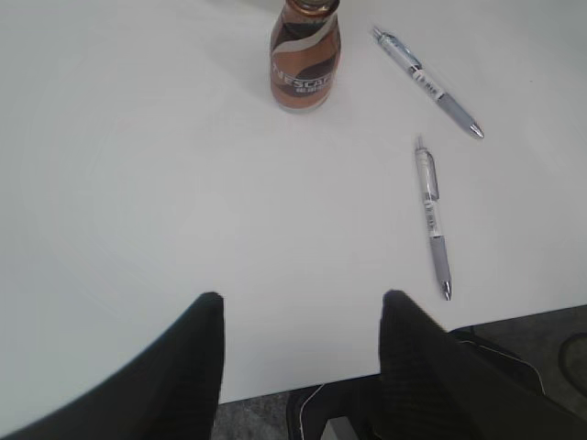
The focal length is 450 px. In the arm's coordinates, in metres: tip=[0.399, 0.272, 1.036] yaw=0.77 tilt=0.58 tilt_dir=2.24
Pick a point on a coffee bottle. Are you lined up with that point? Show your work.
Coffee bottle: at (306, 34)
Where the gripper would land: (277, 308)
Offset right in the picture ≈ 0.015 m
Offset up in the picture ≈ 0.189 m
Picture right, in the arm's axes = (cos(yaw), sin(yaw)) = (cos(0.77), sin(0.77)) = (0.718, 0.696)
Picture up, in the arm's axes = (-sin(yaw), cos(yaw)) = (-0.696, 0.718)
Move = offset right * picture right + offset up * picture up = 0.015 * (0.718, 0.696) + 0.189 * (-0.696, 0.718) = (-0.121, 0.146) m
Target = tip + move = (0.399, 0.272) + (-0.121, 0.146) = (0.278, 0.418) m
Distance to move = sqrt((-0.121)^2 + 0.146^2) = 0.190 m
Lined up (within 0.02 m)? 0.190 >= 0.02, so no
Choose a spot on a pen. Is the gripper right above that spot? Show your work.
Pen: at (388, 41)
Where the gripper would land: (277, 308)
Offset right in the picture ≈ 0.104 m
Offset up in the picture ≈ 0.255 m
Picture right, in the arm's axes = (cos(yaw), sin(yaw)) = (cos(0.77), sin(0.77)) = (0.718, 0.696)
Picture up, in the arm's axes = (-sin(yaw), cos(yaw)) = (-0.696, 0.718)
Move = offset right * picture right + offset up * picture up = 0.104 * (0.718, 0.696) + 0.255 * (-0.696, 0.718) = (-0.103, 0.255) m
Target = tip + move = (0.399, 0.272) + (-0.103, 0.255) = (0.296, 0.527) m
Distance to move = sqrt((-0.103)^2 + 0.255^2) = 0.275 m
Lined up (within 0.02 m)? 0.275 >= 0.02, so no
